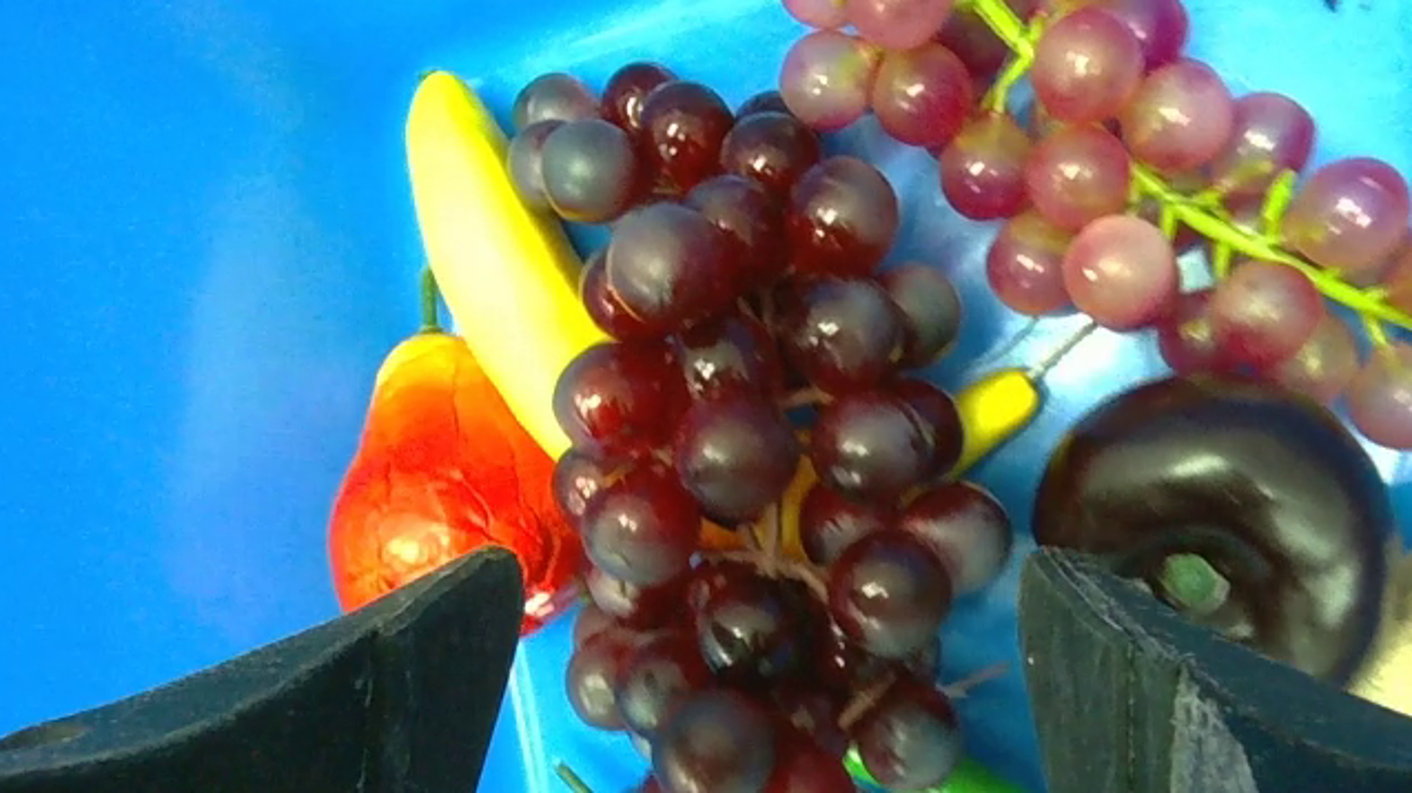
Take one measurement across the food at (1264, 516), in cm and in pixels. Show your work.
Actual size ≈ 5.2 cm
Opposite edges: (1077, 423), (1388, 578)
Size in the image = √((1388 - 1077)² + (578 - 423)²) = 347 px
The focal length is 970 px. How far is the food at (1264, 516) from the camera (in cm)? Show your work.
Distance from the camera = focal length · actual size / size in the image = 970 · 5.2 / 347 = 14.5 cm
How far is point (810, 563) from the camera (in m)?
0.170
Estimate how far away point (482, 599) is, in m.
0.133
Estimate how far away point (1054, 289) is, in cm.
17.6
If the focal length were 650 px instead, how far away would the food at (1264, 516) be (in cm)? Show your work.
Distance from the camera = focal length · actual size / size in the image = 650 · 5.2 / 347 = 9.7 cm
